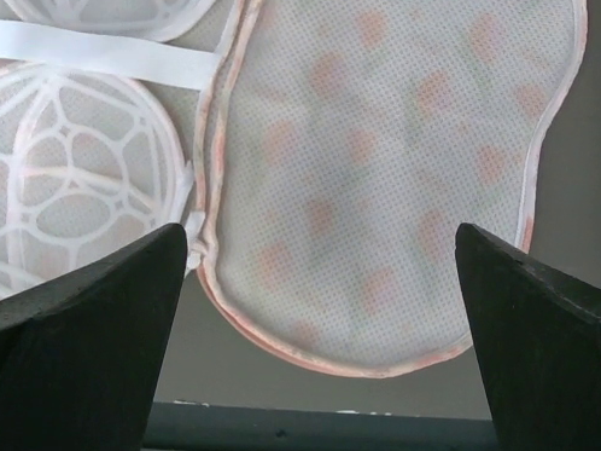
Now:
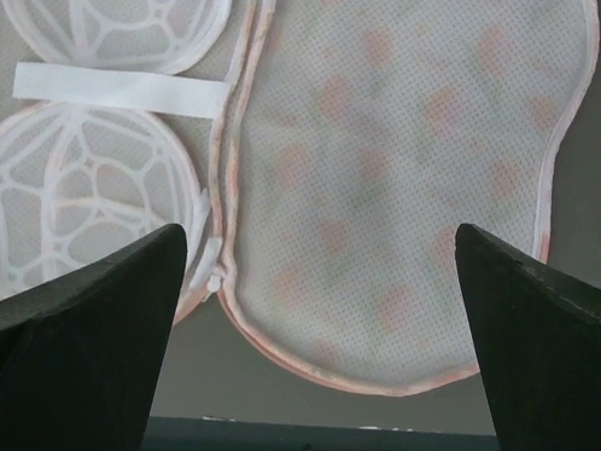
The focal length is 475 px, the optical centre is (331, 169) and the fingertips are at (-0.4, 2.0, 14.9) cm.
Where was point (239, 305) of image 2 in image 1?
[219, 283]
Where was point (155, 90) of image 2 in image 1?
[140, 56]
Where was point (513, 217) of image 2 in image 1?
[499, 202]
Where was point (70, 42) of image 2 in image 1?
[51, 3]
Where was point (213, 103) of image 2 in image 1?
[201, 74]
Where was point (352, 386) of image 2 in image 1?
[334, 368]
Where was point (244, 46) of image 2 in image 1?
[237, 18]
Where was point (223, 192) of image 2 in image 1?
[208, 166]
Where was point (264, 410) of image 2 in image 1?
[240, 393]
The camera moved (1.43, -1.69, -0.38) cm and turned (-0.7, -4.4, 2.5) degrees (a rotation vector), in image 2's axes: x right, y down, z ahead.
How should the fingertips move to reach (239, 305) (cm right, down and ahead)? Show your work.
Match in image 1: (219, 283)
Lens distortion: small
With the camera's turn undone = (219, 283) rotated by (0.7, 4.4, -2.5) degrees = (262, 279)
Parallax in y = 279 - 305 = -26 px
Pixels from centre = 279 - 169 = 110 px
Depth = (focal length * move down - pixels from centre * move ahead) / parallax = (475 * (-1.69) - 110 * (-0.38)) / (-26) = (-802.75 - (-41.8)) / (-26) = -760.95 / (-26) = 29.3 cm
Right of the camera = (x - centre x) * depth / focal length = (239 - 331) * 29.3 / 475 = -5.7 cm
Down from the camera = (y - centre y) * depth / focal length = (305 - 169) * 29.3 / 475 = 8.4 cm
Offset = (right, down, depth) - fingertips = (-5.7, 8.4, 29.3) - (-0.4, 2.0, 14.9) = (-5.3, 6.4, 14.4) cm
If I closed now, would that point be between the fingertips? no
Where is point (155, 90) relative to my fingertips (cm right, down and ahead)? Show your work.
Match in image 1: (140, 56)
Lens distortion: small
With the camera's turn undone = (140, 56) rotated by (0.7, 4.4, -2.5) degrees = (176, 61)
Parallax in y = 61 - 90 = -29 px
Pixels from centre = 61 - 169 = -108 px
Depth = (focal length * move down - pixels from centre * move ahead) / parallax = (475 * (-1.69) - (-108) * (-0.38)) / (-29) = (-802.75 - 41.04) / (-29) = -843.79 / (-29) = 29.1 cm
Right of the camera = (x - centre x) * depth / focal length = (155 - 331) * 29.1 / 475 = -10.8 cm
Down from the camera = (y - centre y) * depth / focal length = (90 - 169) * 29.1 / 475 = -4.8 cm
Offset = (right, down, depth) - fingertips = (-10.8, -4.8, 29.1) - (-0.4, 2.0, 14.9) = (-10.4, -6.8, 14.2) cm
If I closed now, would that point be between the fingertips? no
